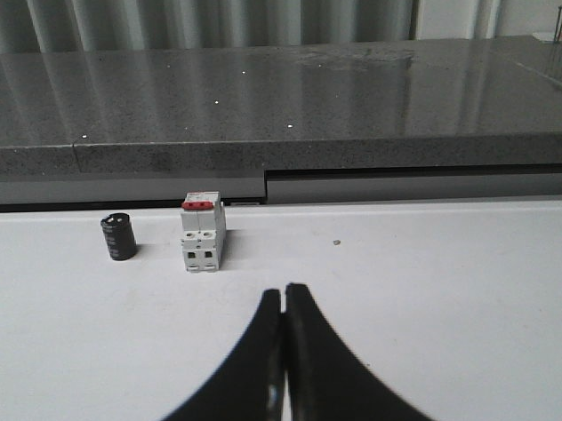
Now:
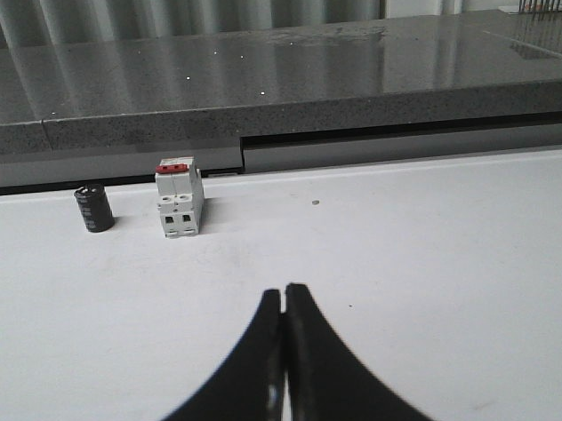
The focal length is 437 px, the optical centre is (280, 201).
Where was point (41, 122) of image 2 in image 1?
[72, 145]
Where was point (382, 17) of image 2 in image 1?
[413, 37]
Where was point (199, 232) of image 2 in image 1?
[220, 268]
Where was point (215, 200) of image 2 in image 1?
[237, 232]
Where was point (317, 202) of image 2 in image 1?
[339, 242]
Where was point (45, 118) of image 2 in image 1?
[76, 142]
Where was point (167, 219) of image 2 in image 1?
[189, 255]
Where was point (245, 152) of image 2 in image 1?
[269, 183]
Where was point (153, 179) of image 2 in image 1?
[177, 207]
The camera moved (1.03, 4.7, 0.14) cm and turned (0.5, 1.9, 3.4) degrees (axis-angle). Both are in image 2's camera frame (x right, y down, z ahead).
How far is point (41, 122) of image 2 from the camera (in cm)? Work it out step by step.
Match in image 1: (72, 145)
Lens distortion: small
With the camera's turn undone = (72, 145) rotated by (-0.5, -1.9, -3.4) degrees = (51, 161)
Shift in y = 161 - 122 = 39 px
Pixels from centre = 161 - 201 = -40 px
Depth = (focal length × move down - pixels from centre × move ahead) / shift = (437 × 4.7 - (-40) × 0.14) / 39 = (2053.9 - (-5.6)) / 39 = 2059.5 / 39 = 52.8 cm
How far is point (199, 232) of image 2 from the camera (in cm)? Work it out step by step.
Match in image 1: (220, 268)
Lens distortion: small
With the camera's turn undone = (220, 268) rotated by (-0.5, -1.9, -3.4) degrees = (209, 276)
Shift in y = 276 - 232 = 44 px
Pixels from centre = 276 - 201 = 75 px
Depth = (focal length × move down - pixels from centre × move ahead) / shift = (437 × 4.7 - 75 × 0.14) / 44 = (2053.9 - 10.5) / 44 = 2043.4 / 44 = 46.4 cm
